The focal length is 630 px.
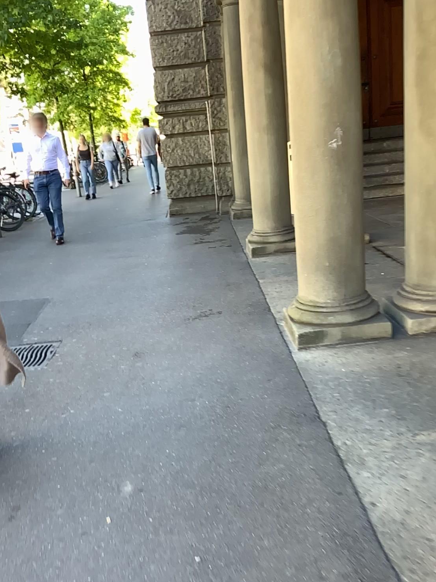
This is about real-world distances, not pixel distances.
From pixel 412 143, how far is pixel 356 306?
102cm

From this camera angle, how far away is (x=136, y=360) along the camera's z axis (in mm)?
4024

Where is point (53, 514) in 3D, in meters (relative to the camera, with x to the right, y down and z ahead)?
(-0.62, 0.85, 2.38)

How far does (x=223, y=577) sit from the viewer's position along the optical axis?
1.94 meters

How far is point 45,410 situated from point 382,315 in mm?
2052

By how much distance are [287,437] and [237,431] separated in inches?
9.7

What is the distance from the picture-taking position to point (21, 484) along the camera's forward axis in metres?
2.62

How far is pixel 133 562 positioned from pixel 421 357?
2.05 meters

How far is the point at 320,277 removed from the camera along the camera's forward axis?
3.86 metres

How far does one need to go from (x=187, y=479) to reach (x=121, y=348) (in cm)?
186

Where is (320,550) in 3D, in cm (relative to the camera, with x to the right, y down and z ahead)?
(33, 83, 201)

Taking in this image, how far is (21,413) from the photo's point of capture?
340 cm

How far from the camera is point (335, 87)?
362 cm

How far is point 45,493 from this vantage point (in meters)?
2.53

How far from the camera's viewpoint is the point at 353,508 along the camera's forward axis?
2204 mm

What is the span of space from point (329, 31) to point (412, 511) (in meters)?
2.53

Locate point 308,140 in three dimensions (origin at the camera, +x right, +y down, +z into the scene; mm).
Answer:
(514, -846, 3639)

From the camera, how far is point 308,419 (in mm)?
2920
